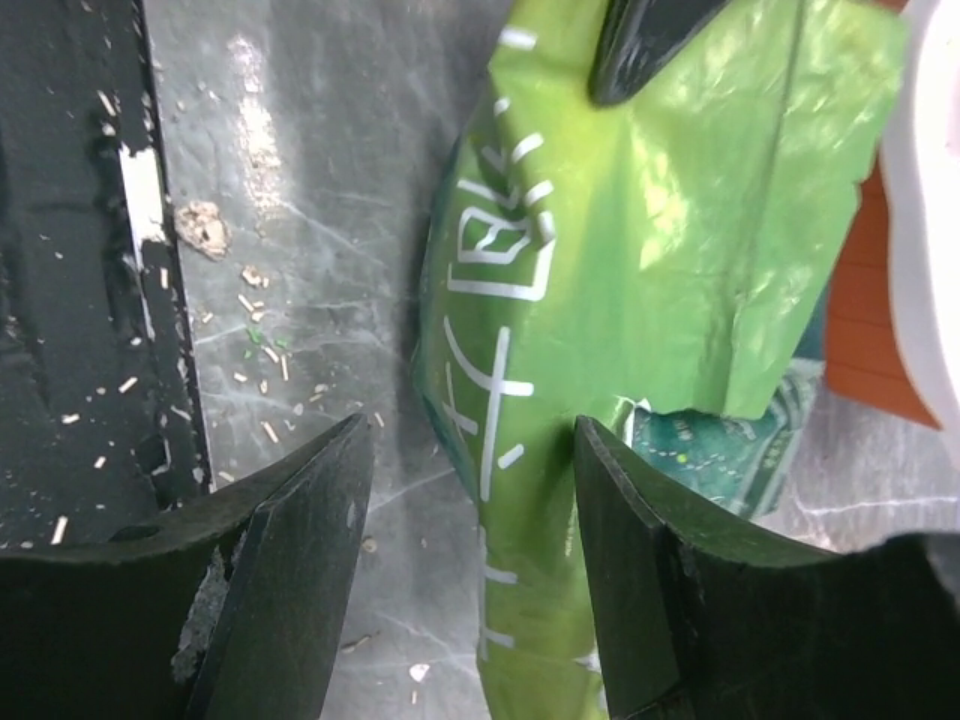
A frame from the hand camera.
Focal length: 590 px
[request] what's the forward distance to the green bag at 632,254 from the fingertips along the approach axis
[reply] 0.048 m
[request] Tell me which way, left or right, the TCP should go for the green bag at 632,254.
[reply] right
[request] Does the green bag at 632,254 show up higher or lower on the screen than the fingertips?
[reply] higher
